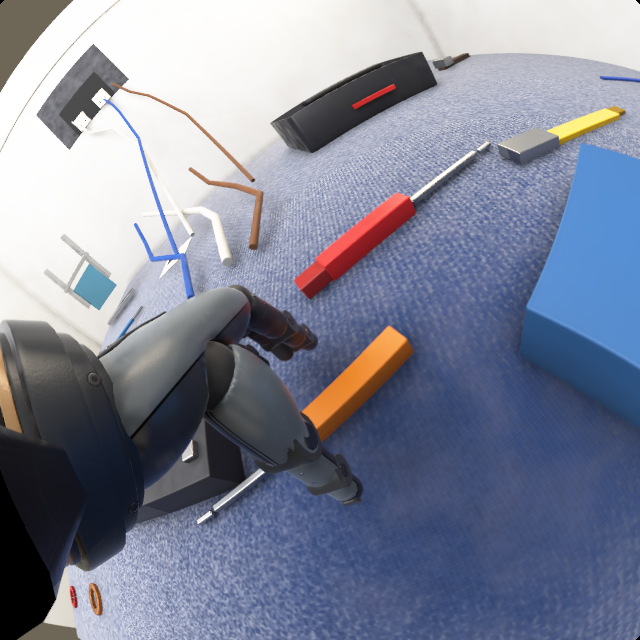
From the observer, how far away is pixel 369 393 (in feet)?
0.650

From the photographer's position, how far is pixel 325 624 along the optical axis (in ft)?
0.344

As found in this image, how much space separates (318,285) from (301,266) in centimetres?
7.4

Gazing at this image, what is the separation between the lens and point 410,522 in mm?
133

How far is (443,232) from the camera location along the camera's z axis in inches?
9.97

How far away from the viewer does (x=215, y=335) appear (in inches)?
3.50

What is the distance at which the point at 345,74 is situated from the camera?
106.5cm

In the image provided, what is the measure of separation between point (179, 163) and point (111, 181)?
1.357 feet

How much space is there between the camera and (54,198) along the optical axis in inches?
35.81

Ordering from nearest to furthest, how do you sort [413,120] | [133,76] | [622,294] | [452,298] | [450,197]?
[622,294] < [452,298] < [450,197] < [413,120] < [133,76]

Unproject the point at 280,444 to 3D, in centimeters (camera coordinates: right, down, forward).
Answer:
(-1.4, 4.6, 9.1)

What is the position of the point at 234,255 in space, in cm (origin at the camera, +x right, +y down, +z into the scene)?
(-17.4, -13.1, 52.1)

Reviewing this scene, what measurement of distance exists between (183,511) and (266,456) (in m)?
0.258

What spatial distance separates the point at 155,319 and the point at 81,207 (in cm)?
174.2

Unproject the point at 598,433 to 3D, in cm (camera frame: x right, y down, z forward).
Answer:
(17.2, 7.0, 9.2)

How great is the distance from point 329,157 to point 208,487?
0.675 m

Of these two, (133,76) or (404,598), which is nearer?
(404,598)

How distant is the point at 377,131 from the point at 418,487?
688 mm

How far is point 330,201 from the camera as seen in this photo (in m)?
0.426

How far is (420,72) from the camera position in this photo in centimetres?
55.2

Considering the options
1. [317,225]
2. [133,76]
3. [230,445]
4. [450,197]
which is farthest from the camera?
[133,76]

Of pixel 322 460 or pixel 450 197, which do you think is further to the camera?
pixel 450 197
